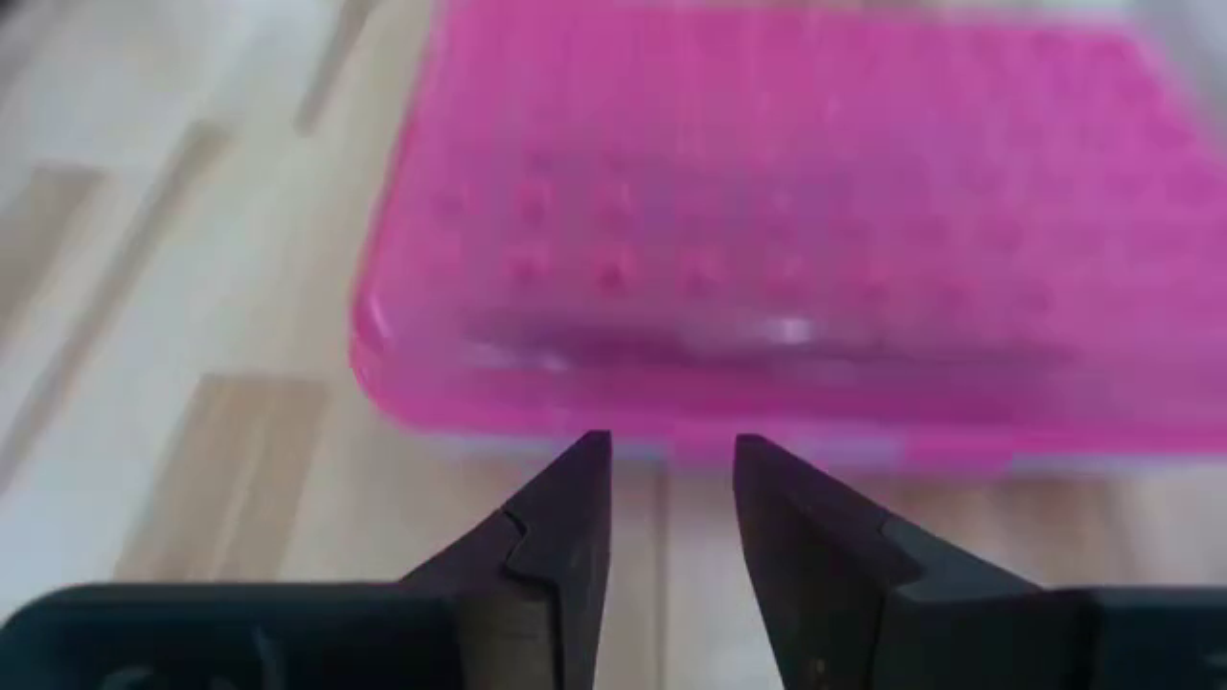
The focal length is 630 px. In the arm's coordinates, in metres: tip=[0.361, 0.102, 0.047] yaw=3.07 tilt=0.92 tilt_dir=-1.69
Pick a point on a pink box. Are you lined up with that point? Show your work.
Pink box: pixel (798, 223)
Spot straight below the gripper: (641, 547)
Error right in the picture ≈ 0.029 m
Error up in the picture ≈ 0.053 m
Picture right, in the arm's axes = (cos(yaw), sin(yaw)) = (cos(3.07), sin(3.07)) = (-0.997, 0.072)
Picture up, in the arm's axes = (-sin(yaw), cos(yaw)) = (-0.072, -0.997)
Move = error right × picture right + error up × picture up = 0.029 × (-0.997, 0.072) + 0.053 × (-0.072, -0.997) = (-0.033, -0.051) m
New position = tip + move = (0.361, 0.102) + (-0.033, -0.051) = (0.328, 0.051) m
Distance to move = √((-0.033)² + (-0.051)²) = 0.061 m
Lined up (within 0.02 m)? 0.061 ≥ 0.02, so no
